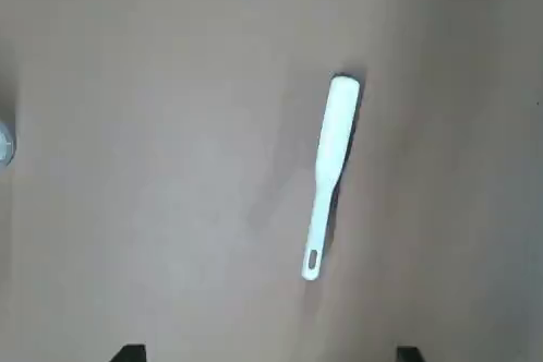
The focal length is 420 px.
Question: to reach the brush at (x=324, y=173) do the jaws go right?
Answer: Yes

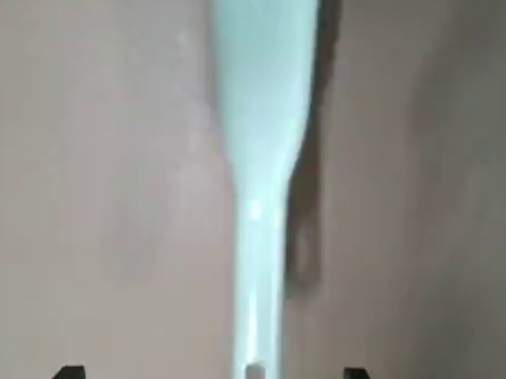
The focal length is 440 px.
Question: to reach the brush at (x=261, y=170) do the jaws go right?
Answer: Yes

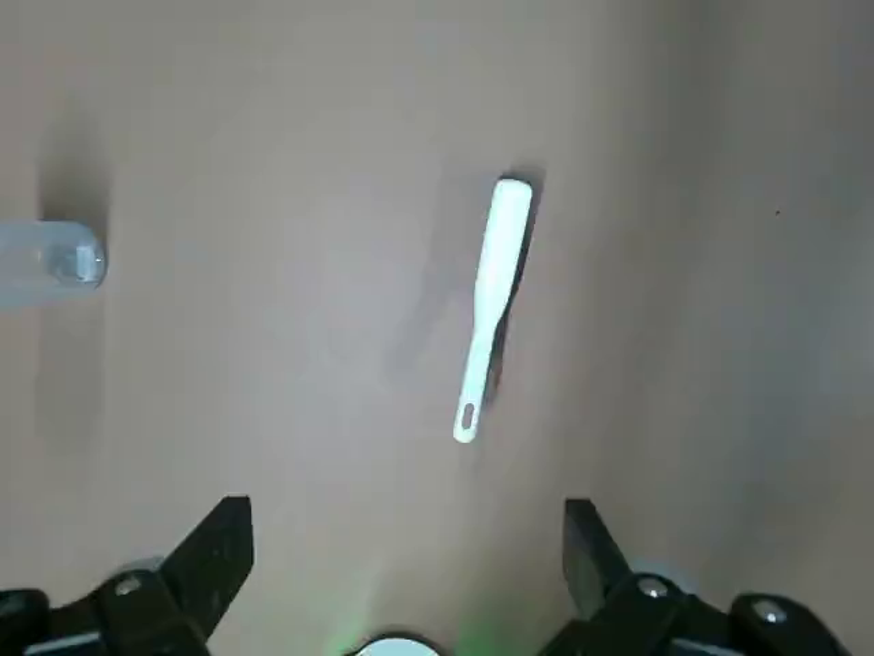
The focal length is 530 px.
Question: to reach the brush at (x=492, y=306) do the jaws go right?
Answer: Yes

